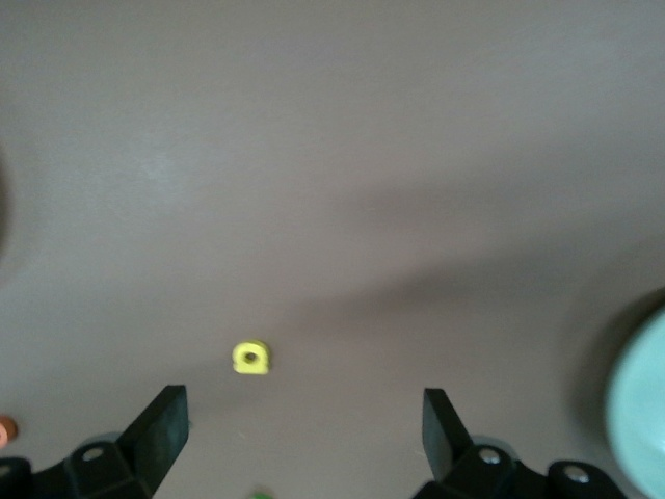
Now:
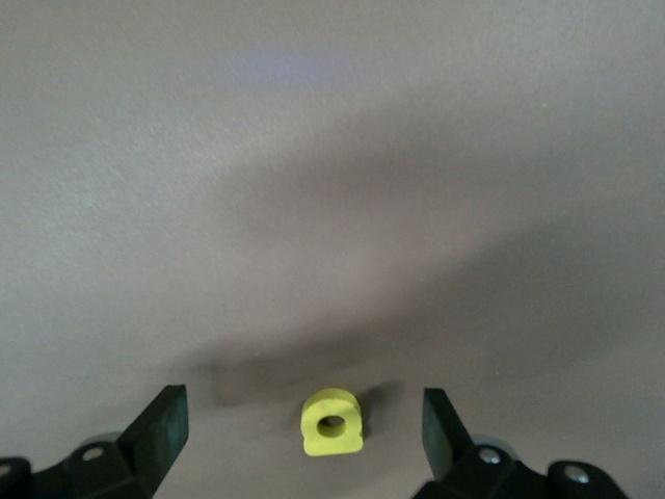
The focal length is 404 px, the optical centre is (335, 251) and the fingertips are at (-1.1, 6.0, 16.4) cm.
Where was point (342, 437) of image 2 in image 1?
[256, 365]
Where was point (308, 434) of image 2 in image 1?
[237, 360]
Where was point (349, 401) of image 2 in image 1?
[262, 347]
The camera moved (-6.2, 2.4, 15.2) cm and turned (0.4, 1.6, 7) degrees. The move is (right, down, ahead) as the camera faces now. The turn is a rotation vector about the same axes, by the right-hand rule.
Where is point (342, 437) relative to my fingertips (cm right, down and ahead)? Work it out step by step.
In image 1: (256, 365)
Lens distortion: small
Without the rotation = (256, 365) rotated by (-0.4, -1.6, -7) degrees = (259, 378)
Parallax in x = 259 − 342 = -83 px
Pixels from centre = 259 − 335 = -76 px
Depth = (focal length × move right − pixels from centre × move ahead) / parallax = (404 × (-6.2) − (-76) × 15.2) / (-83) = (-2504.8 − (-1155.2)) / (-83) = -1349.6 / (-83) = 16.3 cm
Right of the camera = (x − centre x) × depth / focal length = (342 − 335) × 16.3 / 404 = 0.3 cm
Down from the camera = (y − centre y) × depth / focal length = (437 − 251) × 16.3 / 404 = 7.5 cm
Offset = (right, down, depth) − fingertips = (0.3, 7.5, 16.3) − (-1.1, 6.0, 16.4) = (1.4, 1.5, -0.1) cm
Is that point where the fingertips would close? maybe
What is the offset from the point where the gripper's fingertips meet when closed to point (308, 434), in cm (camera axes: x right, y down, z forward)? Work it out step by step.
In image 1: (237, 360)
Lens distortion: small
Without the rotation = (237, 360) rotated by (-0.4, -1.6, -7) degrees = (239, 376)
Parallax in x = 239 − 308 = -69 px
Pixels from centre = 239 − 335 = -96 px
Depth = (focal length × move right − pixels from centre × move ahead) / parallax = (404 × (-6.2) − (-96) × 15.2) / (-69) = (-2504.8 − (-1459.2)) / (-69) = -1045.6 / (-69) = 15.2 cm
Right of the camera = (x − centre x) × depth / focal length = (308 − 335) × 15.2 / 404 = -1.0 cm
Down from the camera = (y − centre y) × depth / focal length = (434 − 251) × 15.2 / 404 = 6.9 cm
Offset = (right, down, depth) − fingertips = (-1.0, 6.9, 15.2) − (-1.1, 6.0, 16.4) = (0.1, 0.9, -1.2) cm
Is that point where the fingertips would close? yes
